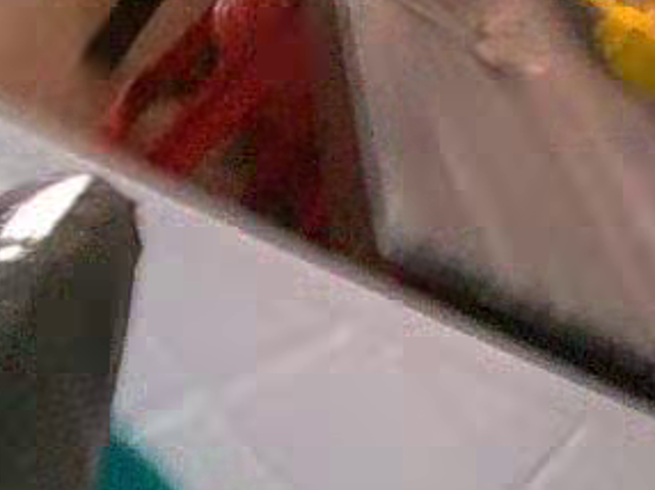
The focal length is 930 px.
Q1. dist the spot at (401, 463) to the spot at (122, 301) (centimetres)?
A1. 31.2

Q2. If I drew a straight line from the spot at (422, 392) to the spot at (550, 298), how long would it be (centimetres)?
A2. 16.2

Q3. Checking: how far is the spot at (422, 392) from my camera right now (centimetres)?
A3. 42.7

